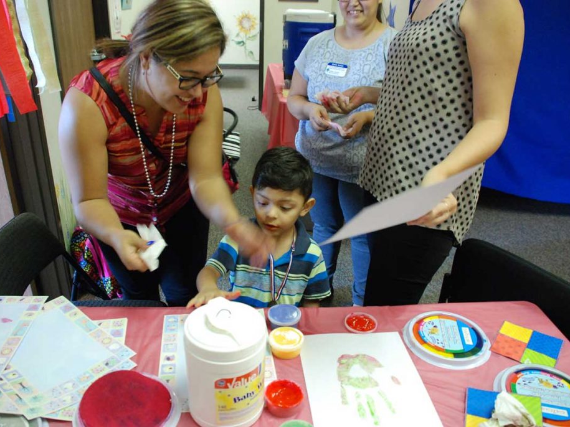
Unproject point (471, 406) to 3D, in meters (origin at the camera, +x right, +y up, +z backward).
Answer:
(0.34, -0.35, -0.81)

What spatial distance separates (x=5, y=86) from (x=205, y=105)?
851 mm

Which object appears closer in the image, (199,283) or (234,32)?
(199,283)

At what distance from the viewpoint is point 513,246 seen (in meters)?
2.86

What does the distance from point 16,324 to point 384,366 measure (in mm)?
778

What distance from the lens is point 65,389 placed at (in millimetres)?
783

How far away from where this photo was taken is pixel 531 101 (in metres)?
3.08

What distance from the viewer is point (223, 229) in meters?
1.17

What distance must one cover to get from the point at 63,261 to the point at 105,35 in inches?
60.8

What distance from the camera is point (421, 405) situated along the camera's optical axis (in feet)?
2.68

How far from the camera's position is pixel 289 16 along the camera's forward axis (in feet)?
9.72

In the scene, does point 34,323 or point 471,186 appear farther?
point 471,186

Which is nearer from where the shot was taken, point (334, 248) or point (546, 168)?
point (334, 248)

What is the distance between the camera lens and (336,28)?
1.81 meters

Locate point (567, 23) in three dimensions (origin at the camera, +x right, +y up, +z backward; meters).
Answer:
(1.80, 1.21, -2.84)

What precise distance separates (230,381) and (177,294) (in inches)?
33.9

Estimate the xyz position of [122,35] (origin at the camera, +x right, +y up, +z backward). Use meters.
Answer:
(-1.15, 1.26, -3.06)

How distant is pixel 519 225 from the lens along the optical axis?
3128 mm

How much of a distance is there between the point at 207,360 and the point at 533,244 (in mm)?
2838

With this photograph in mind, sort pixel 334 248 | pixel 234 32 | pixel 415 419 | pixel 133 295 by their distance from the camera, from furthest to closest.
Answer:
pixel 234 32, pixel 334 248, pixel 133 295, pixel 415 419

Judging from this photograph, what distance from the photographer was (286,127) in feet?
8.55

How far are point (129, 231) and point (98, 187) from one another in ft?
0.49

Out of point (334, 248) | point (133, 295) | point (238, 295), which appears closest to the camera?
point (238, 295)
